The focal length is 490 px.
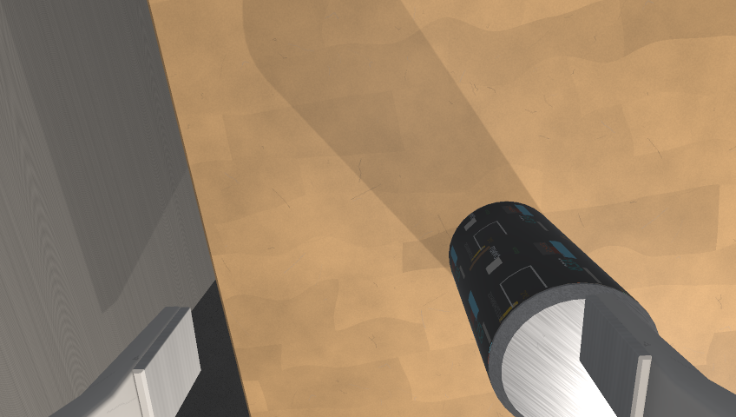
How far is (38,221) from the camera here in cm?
61.9

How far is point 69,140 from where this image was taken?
698mm

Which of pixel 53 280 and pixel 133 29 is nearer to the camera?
pixel 53 280

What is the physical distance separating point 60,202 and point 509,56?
0.635 meters

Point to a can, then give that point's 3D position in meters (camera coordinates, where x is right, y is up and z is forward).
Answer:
(530, 308), at (0.060, -0.037, 0.182)

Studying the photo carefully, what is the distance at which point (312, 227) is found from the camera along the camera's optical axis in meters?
0.302

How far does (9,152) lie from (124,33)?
395mm

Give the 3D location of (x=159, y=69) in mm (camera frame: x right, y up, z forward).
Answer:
(-431, 286, 1013)

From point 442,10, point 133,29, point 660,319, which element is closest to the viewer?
point 442,10

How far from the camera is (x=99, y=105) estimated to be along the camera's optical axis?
783mm

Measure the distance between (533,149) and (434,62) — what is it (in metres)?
0.077

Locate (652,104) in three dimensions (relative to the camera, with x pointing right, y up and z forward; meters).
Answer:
(0.161, 0.059, 0.277)

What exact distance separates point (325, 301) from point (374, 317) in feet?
0.111

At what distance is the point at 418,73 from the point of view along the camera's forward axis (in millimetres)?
275

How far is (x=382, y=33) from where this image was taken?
10.61 inches

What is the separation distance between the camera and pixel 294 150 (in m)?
0.289

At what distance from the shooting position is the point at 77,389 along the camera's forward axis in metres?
0.650

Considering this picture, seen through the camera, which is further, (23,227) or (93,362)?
(93,362)
